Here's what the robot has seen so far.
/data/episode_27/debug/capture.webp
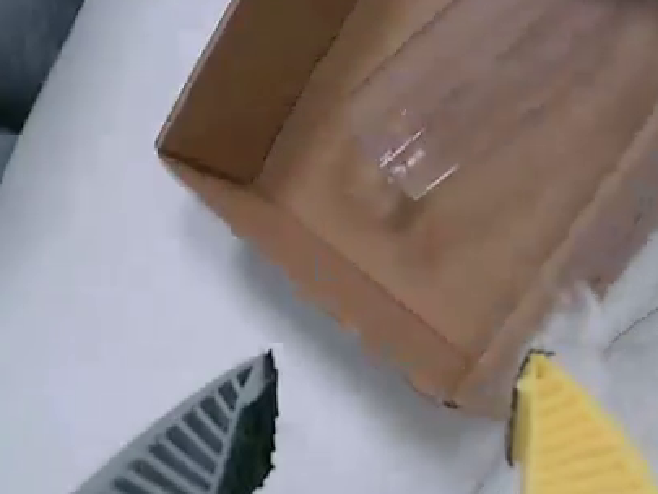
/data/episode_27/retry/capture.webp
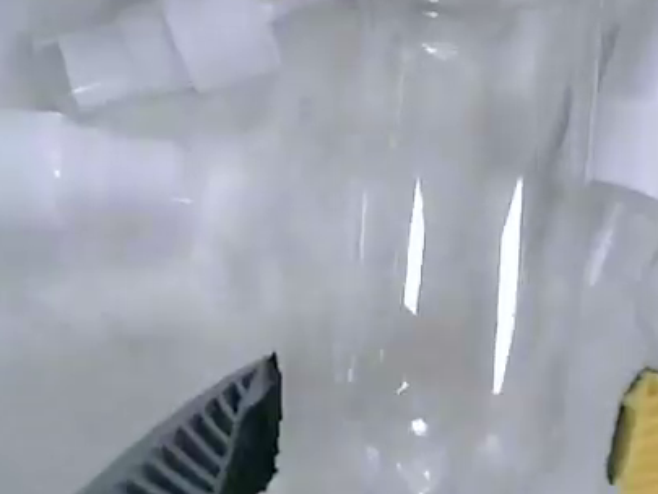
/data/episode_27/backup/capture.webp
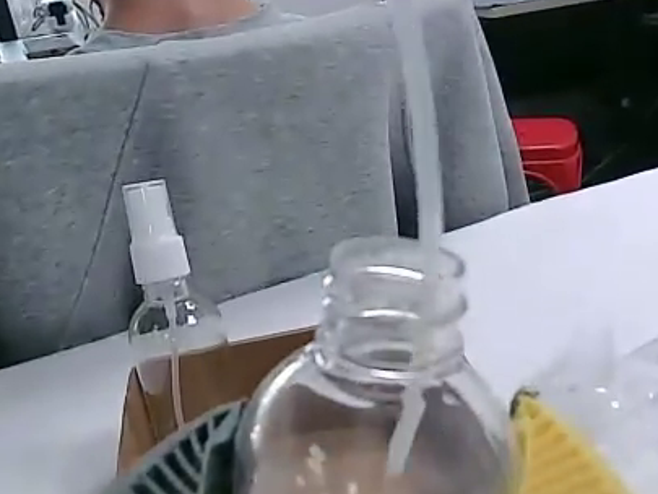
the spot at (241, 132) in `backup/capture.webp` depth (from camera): 20.1 inches
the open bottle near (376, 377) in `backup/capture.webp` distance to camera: 4.2 inches
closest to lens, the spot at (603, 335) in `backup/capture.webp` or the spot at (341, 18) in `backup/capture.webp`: the spot at (603, 335) in `backup/capture.webp`
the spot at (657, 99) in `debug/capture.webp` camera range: 9.5 inches
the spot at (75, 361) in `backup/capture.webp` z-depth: 20.0 inches
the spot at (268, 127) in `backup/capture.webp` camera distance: 20.3 inches
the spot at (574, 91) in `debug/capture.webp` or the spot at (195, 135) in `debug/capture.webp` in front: the spot at (574, 91) in `debug/capture.webp`
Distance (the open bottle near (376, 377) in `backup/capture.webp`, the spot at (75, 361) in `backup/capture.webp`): 17.5 inches
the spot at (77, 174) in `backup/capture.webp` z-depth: 19.2 inches
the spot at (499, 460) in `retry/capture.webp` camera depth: 6.9 inches
